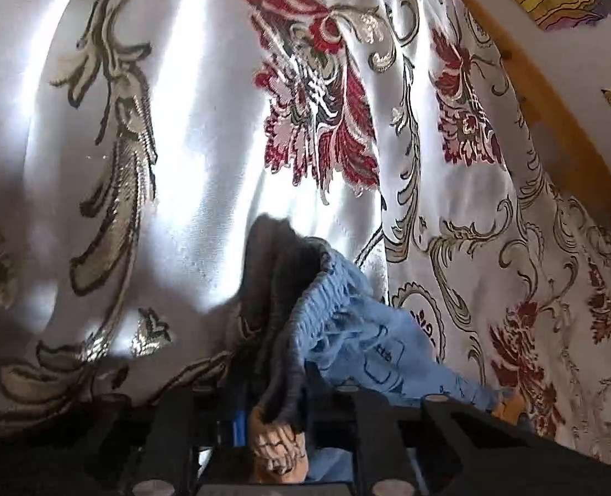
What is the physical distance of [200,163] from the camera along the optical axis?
0.412ft

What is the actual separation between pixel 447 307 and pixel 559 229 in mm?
256

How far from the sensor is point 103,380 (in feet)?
0.295

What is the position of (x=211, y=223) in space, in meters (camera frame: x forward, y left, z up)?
(0.130, 0.030, 0.008)

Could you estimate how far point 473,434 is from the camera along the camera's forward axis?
0.078 metres

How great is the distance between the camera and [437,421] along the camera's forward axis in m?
0.081

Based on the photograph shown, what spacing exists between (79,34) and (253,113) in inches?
2.81

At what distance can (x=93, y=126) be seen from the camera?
9.7 centimetres

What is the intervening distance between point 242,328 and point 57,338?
0.218 ft

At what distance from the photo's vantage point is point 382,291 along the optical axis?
24.3cm

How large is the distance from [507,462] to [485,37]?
22.25 inches

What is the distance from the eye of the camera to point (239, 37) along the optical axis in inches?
5.74

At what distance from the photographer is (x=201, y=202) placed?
12.6cm

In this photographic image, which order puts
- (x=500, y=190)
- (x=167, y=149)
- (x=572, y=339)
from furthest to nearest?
(x=572, y=339) → (x=500, y=190) → (x=167, y=149)

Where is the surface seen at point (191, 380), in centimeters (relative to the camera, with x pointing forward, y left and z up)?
(11.5, 3.4, -4.0)

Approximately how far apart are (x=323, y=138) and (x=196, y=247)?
11.4 centimetres

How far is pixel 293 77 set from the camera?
0.584ft

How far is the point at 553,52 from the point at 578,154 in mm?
194

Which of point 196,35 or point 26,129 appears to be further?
point 196,35

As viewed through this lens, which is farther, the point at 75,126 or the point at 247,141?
the point at 247,141

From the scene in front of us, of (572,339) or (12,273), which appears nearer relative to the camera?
(12,273)

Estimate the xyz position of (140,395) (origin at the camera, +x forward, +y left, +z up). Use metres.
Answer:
(0.100, 0.045, -0.040)

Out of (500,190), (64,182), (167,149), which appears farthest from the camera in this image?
(500,190)
